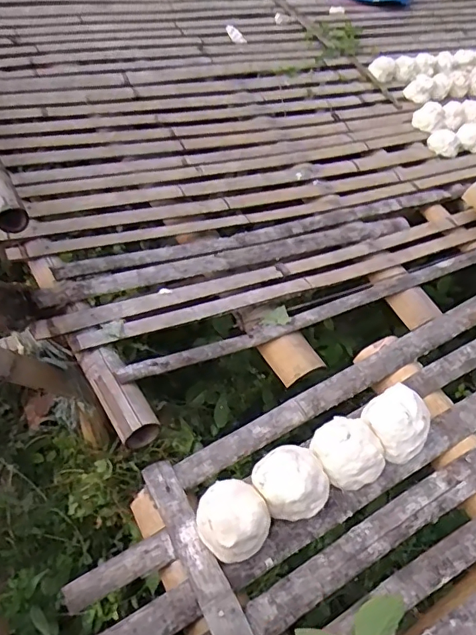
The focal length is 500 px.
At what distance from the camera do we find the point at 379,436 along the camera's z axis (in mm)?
683

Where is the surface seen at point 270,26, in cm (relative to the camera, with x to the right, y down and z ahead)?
(9.9, -89.7, 155.2)

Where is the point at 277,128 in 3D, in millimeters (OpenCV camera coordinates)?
(97, -462, 1231)

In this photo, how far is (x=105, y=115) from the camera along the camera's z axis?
1.172 metres

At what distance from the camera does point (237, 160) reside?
114.7 centimetres

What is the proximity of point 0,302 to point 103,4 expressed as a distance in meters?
1.369

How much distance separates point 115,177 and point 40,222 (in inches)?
8.32

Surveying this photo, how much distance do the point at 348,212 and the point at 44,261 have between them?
62.6 centimetres

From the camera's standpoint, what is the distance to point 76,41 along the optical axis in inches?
53.24

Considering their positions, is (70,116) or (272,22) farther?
(272,22)

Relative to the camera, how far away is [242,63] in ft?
4.604

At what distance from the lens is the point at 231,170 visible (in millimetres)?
1120

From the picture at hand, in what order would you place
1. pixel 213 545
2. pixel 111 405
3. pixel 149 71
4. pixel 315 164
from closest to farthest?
pixel 213 545 < pixel 111 405 < pixel 315 164 < pixel 149 71

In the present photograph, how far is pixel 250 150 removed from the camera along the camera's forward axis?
1.190 meters

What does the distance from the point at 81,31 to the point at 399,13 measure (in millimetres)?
1071

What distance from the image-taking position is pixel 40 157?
1.004 meters

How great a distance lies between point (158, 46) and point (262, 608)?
1.362 meters

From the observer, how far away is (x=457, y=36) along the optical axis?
1.669m

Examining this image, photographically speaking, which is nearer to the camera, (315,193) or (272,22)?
(315,193)

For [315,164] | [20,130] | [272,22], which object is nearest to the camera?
[20,130]

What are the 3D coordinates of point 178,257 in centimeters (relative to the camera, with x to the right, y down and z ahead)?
(-10.7, -10.9, 91.0)

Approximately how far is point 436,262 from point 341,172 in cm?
31.7
